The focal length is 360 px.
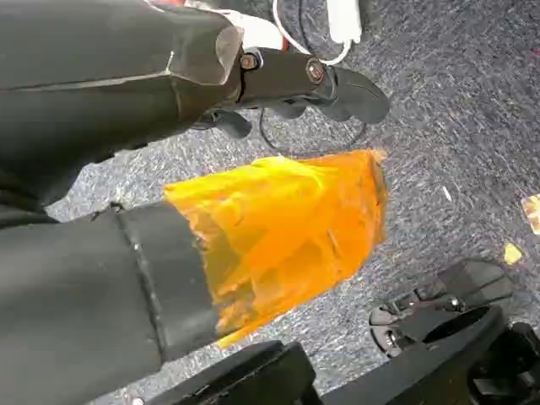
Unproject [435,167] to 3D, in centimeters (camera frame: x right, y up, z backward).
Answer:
(27.3, 5.8, -57.6)

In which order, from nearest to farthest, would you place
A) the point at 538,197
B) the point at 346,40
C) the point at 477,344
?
the point at 477,344, the point at 538,197, the point at 346,40

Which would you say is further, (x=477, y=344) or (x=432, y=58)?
(x=432, y=58)

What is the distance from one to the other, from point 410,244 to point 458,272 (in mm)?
87

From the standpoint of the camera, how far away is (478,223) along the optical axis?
53.7 cm

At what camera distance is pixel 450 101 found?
56.4 centimetres

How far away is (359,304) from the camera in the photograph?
2.138 ft

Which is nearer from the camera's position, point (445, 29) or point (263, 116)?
point (445, 29)

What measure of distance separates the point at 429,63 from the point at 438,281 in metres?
0.36

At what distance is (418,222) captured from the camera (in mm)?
591

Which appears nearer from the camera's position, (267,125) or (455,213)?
(455,213)

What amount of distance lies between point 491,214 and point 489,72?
0.22 meters

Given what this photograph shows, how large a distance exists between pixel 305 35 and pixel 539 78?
417 mm

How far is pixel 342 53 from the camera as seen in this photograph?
665 millimetres

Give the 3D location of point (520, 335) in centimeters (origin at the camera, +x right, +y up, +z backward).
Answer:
(13.9, -7.4, -18.8)

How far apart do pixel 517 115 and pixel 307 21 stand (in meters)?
0.42

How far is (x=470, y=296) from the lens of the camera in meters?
0.53

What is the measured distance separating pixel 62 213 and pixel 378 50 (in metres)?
1.05

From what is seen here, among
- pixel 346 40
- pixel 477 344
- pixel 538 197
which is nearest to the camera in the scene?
pixel 477 344

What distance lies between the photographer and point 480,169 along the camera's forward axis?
53.6 cm

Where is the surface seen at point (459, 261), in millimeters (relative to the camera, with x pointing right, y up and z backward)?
(302, -94, -551)

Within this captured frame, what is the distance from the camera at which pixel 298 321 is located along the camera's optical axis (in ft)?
2.38

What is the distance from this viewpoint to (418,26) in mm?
596
